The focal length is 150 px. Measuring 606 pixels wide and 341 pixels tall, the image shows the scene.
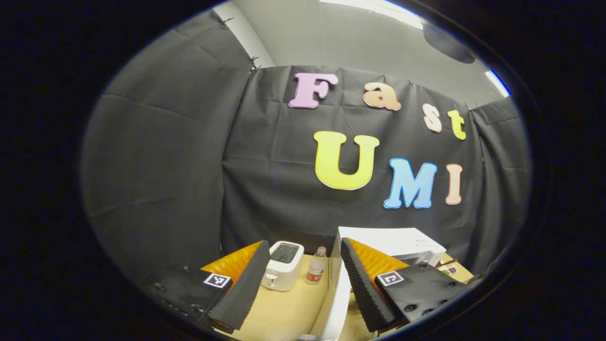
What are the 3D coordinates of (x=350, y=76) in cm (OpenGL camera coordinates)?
(31.2, 74.5, -79.0)

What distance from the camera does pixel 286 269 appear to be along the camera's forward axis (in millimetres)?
406

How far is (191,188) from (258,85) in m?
0.844

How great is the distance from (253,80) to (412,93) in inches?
44.32

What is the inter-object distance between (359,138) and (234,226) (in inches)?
36.43

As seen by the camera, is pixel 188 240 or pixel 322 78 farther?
pixel 322 78

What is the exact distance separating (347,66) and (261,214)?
8.183ft

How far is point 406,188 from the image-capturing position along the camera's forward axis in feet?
2.314

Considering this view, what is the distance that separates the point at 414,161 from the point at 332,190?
1.741 feet

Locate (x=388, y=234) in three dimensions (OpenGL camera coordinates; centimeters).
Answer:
(36.3, -29.8, -52.8)

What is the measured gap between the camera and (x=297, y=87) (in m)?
0.822

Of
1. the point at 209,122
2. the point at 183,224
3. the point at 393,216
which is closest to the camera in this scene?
the point at 183,224

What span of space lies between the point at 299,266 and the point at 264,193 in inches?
17.59

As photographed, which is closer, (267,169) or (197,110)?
(197,110)

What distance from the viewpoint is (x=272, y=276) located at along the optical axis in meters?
0.390

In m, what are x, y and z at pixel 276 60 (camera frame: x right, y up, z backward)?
(-0.467, 2.160, -1.844)

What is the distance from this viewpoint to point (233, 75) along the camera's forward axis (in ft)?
2.235

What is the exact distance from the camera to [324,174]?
2.468 ft

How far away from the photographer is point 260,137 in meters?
0.799

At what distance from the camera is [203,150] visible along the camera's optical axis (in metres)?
0.609

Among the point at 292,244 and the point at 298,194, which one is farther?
the point at 298,194

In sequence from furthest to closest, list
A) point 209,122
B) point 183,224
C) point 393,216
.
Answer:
point 393,216
point 209,122
point 183,224

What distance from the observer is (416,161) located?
0.708m
